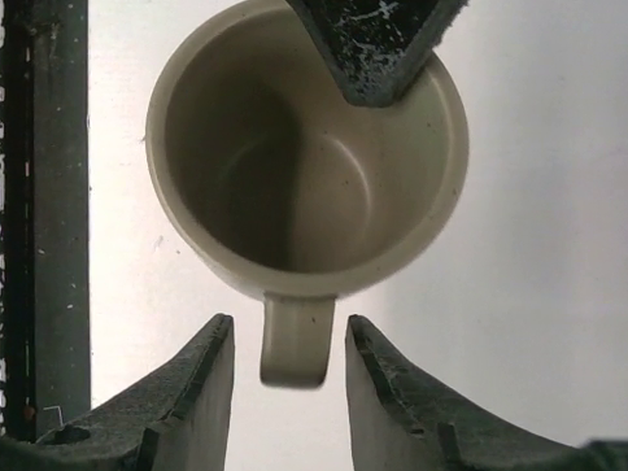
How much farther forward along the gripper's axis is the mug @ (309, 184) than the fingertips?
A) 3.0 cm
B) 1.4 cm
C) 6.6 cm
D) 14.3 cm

A)

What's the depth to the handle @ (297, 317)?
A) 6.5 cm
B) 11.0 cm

B)

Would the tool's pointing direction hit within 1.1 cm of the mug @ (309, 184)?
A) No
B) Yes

A)

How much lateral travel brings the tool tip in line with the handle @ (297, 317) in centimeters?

0.2 cm to the right

